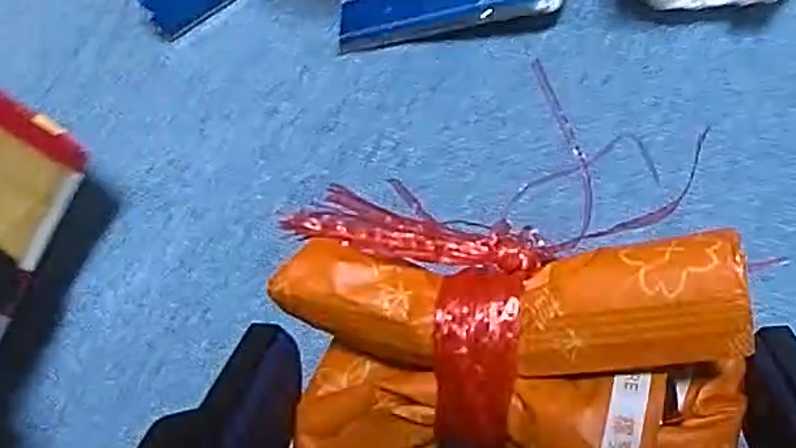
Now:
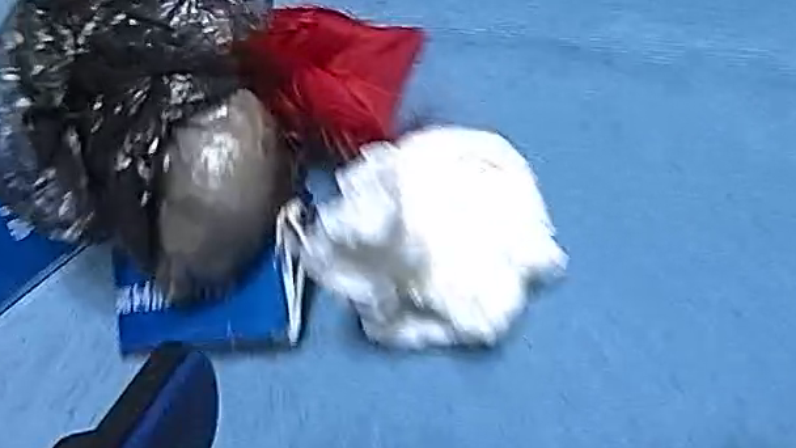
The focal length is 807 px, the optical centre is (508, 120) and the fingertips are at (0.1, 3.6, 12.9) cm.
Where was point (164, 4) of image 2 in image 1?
out of view
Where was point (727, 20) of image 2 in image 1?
out of view
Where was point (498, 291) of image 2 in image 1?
out of view
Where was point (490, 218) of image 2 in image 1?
out of view
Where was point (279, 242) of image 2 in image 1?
out of view
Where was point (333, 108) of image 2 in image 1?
out of view
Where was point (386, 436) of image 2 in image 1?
[659, 96]
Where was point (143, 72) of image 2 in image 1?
out of view
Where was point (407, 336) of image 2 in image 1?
out of view
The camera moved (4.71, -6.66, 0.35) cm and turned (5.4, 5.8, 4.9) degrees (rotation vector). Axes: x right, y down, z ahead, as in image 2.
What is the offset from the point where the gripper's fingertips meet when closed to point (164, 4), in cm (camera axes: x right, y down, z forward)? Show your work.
Match in image 1: out of view, so can't triangulate
Depth by eye ~ 19.3 cm
Right of the camera ~ -8.9 cm
Down from the camera ~ -3.0 cm
From the fingertips = (right, down, depth) - fingertips = (-8.9, -3.0, 19.3) - (0.1, 3.6, 12.9) = (-9.0, -6.6, 6.4) cm
Between the fingers? no
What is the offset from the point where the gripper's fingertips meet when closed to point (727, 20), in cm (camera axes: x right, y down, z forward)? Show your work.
Match in image 1: out of view, so can't triangulate
Depth by eye ~ 24.2 cm
Right of the camera ~ 6.8 cm
Down from the camera ~ -3.1 cm
From the fingertips = (right, down, depth) - fingertips = (6.8, -3.1, 24.2) - (0.1, 3.6, 12.9) = (6.7, -6.7, 11.3) cm
Between the fingers? no
